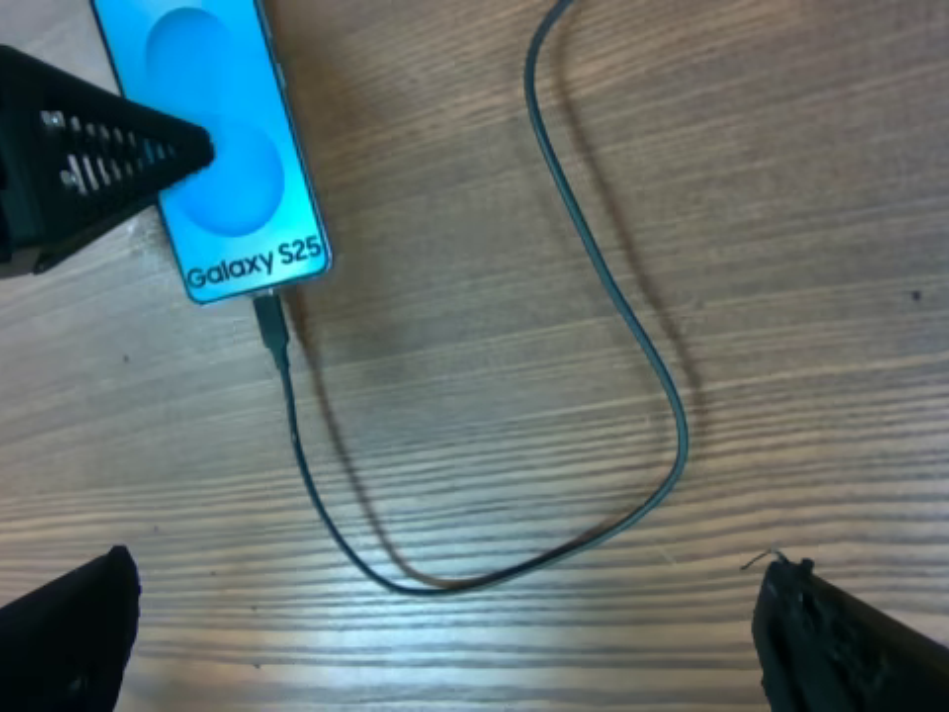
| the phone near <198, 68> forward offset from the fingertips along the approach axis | 21.9 centimeters |
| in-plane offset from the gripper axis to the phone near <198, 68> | Left by 10.6 centimeters / up by 6.9 centimeters |
